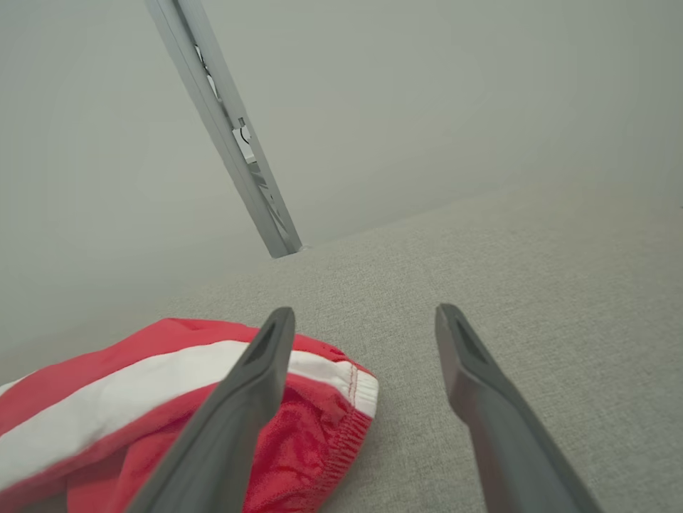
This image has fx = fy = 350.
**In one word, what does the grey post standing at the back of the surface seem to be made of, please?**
Metal

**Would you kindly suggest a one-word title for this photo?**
Laundry

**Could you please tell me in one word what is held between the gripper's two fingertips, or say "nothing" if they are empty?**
Nothing

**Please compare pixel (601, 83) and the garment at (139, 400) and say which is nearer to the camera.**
The garment at (139, 400)

